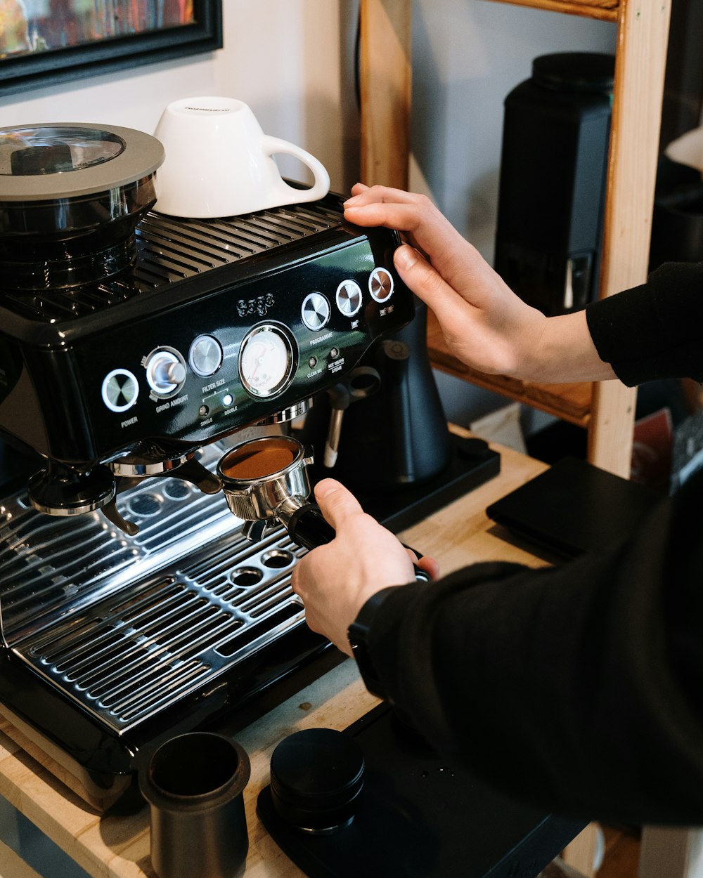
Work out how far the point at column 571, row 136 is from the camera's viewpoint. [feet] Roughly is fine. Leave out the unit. 5
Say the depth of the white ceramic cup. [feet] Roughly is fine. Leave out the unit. 4
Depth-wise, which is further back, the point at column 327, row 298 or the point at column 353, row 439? point at column 353, row 439
